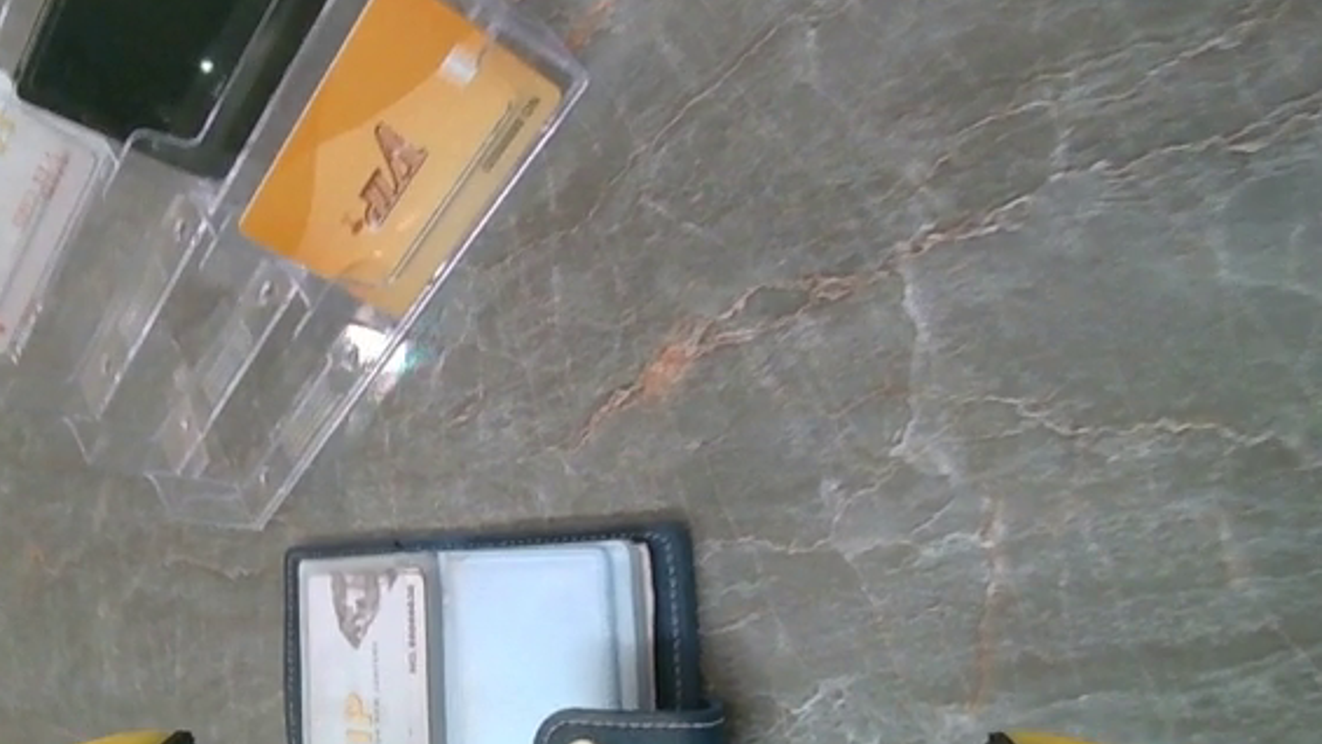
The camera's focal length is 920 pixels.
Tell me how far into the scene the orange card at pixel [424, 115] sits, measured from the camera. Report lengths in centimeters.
24.7 centimeters.
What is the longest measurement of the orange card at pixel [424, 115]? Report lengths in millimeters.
84 millimeters.
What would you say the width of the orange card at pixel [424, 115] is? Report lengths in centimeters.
5.5 centimeters.
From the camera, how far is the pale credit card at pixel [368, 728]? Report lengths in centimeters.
27.3 centimeters.
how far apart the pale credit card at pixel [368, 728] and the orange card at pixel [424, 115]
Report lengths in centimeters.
17.8 centimeters.
